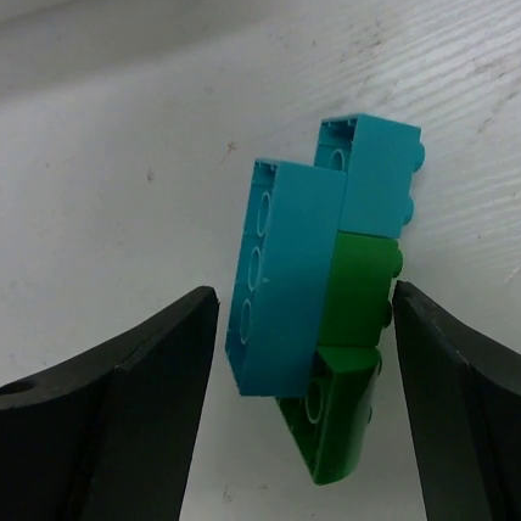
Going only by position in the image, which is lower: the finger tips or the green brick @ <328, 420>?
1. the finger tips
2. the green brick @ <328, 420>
2
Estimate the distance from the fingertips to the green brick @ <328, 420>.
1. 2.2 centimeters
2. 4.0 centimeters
2
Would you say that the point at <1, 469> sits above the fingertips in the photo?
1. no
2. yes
1
